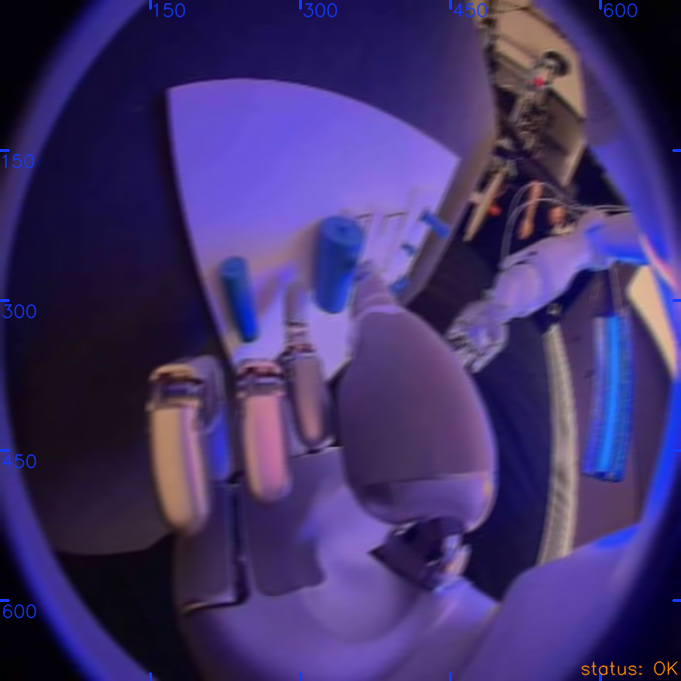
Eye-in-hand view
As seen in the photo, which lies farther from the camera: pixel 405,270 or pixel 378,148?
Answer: pixel 405,270
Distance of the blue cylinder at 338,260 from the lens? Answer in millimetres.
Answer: 127 millimeters
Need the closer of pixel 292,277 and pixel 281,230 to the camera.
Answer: pixel 281,230
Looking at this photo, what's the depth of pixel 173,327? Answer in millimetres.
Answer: 91 millimeters
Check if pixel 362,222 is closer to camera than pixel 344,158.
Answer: nope
